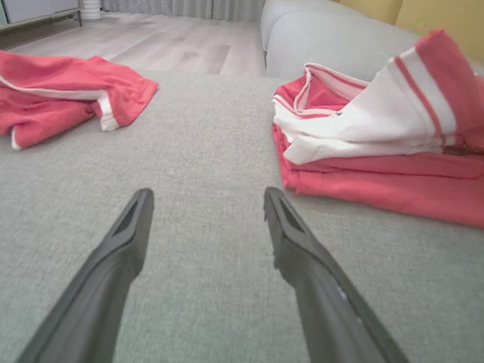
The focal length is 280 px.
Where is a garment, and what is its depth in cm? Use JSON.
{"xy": [433, 143], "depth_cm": 20.3}
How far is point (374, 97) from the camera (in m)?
0.200
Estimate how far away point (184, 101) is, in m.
0.337
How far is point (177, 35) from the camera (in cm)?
245.4
